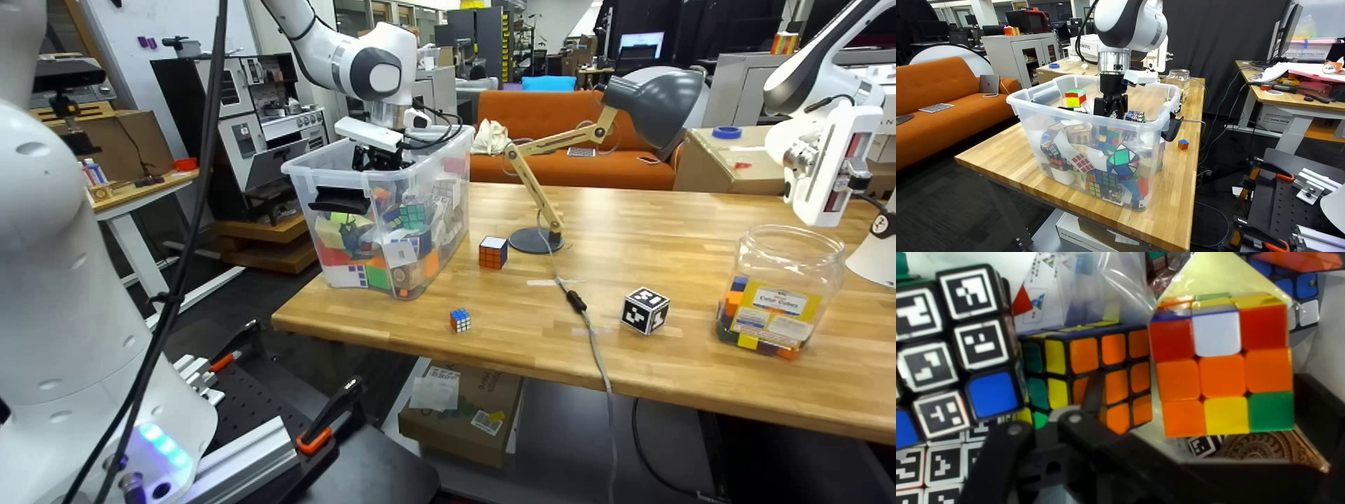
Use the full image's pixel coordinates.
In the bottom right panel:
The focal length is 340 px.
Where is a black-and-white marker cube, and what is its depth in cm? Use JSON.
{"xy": [928, 357], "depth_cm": 11.1}
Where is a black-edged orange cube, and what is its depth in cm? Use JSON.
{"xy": [1115, 349], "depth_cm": 15.9}
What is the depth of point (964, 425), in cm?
11.9
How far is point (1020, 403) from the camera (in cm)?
12.4
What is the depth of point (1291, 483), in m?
0.089
